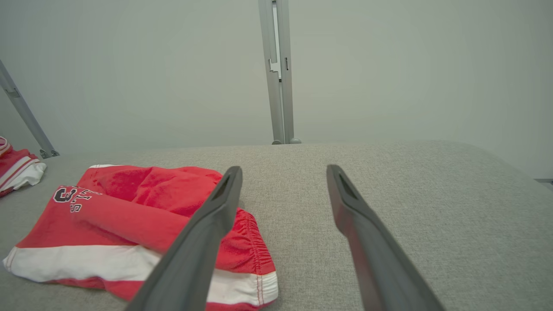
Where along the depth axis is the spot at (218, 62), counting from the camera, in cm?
roughly 65.1 centimeters
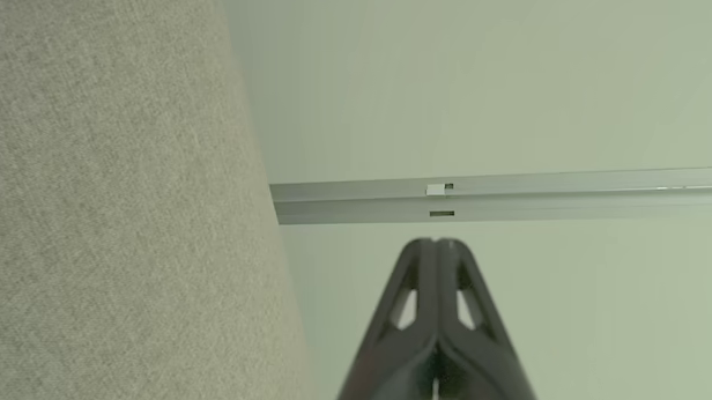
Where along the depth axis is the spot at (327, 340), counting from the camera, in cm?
roughly 93.5 centimeters
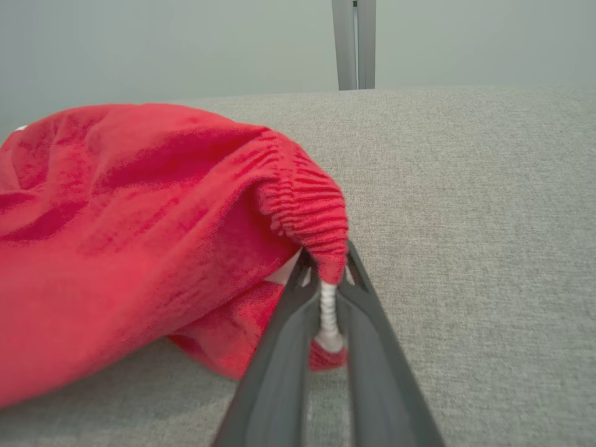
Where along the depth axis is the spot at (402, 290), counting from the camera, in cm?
roughly 14.2 centimeters
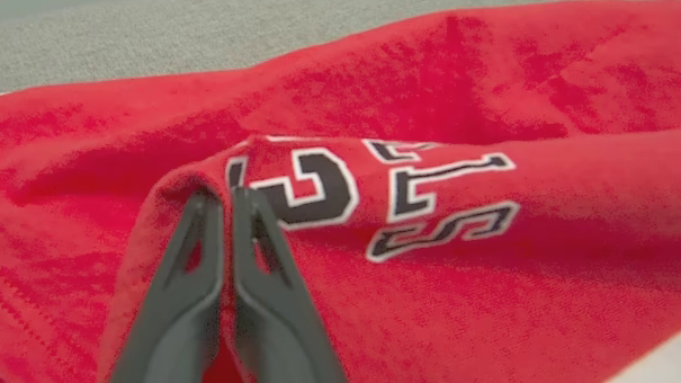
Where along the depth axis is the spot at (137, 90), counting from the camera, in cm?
roughly 18.5 centimeters
